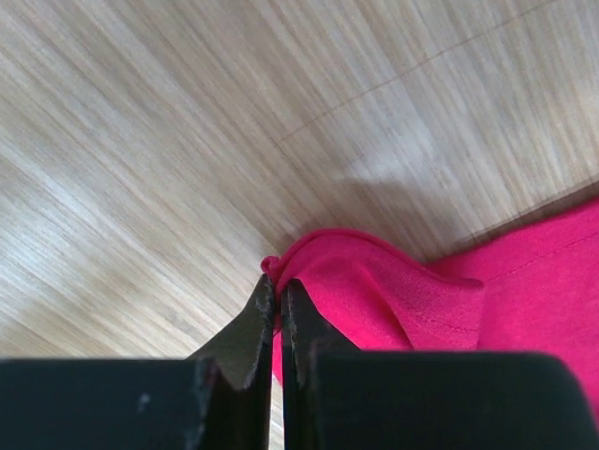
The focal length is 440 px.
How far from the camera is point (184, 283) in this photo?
16.3 cm

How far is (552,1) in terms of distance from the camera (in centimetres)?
10.9

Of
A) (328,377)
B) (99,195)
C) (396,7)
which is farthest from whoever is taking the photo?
(99,195)

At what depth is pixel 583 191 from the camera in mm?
141

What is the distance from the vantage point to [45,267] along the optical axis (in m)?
0.158

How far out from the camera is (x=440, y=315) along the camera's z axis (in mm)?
162

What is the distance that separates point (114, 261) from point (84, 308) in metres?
0.031

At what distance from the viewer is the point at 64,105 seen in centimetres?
12.3

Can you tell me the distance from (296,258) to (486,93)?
2.96 inches

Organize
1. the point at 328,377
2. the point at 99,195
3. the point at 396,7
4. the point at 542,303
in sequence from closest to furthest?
the point at 328,377 < the point at 396,7 < the point at 99,195 < the point at 542,303

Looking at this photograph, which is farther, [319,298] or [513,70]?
[319,298]

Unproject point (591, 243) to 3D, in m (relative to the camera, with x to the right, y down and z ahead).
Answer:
(0.100, 0.006, 0.152)

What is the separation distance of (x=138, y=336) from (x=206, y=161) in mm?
89

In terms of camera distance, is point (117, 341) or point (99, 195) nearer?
point (99, 195)

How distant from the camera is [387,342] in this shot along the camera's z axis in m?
0.169

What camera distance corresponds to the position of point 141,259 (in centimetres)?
15.6

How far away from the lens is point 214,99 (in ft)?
0.402

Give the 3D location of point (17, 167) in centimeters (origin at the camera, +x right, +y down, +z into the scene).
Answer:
(-8.7, -1.8, 13.4)

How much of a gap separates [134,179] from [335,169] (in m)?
0.062

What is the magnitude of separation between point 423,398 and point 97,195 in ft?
0.436

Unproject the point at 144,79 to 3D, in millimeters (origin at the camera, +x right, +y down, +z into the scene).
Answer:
(-42, -39, 119)

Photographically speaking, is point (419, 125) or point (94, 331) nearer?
point (419, 125)
